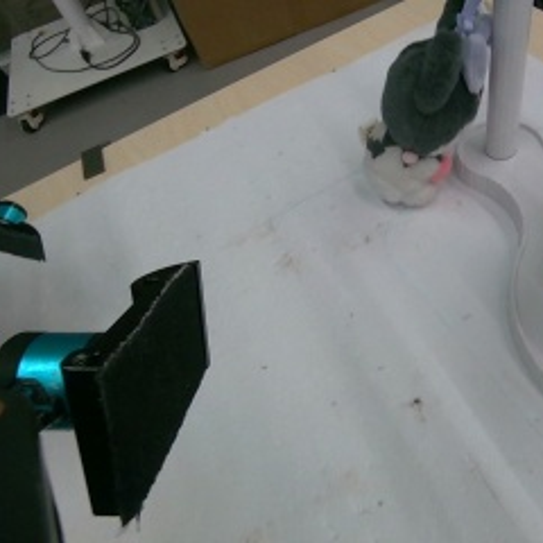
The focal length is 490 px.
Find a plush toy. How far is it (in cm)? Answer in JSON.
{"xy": [437, 71], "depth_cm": 23.2}
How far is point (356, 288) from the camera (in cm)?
30.1
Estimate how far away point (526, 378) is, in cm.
24.7
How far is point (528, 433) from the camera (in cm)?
23.2
